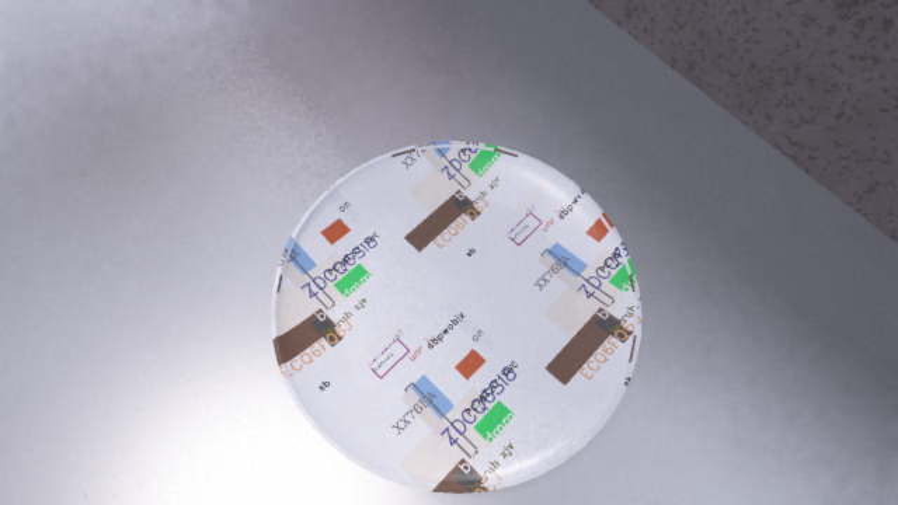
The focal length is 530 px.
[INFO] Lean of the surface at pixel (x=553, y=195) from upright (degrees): 69
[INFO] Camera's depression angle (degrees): 65
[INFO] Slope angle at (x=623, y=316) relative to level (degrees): 26
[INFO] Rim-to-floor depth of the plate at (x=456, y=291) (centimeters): 1.1
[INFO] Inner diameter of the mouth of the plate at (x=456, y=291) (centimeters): 17.9
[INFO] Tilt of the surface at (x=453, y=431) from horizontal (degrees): 13
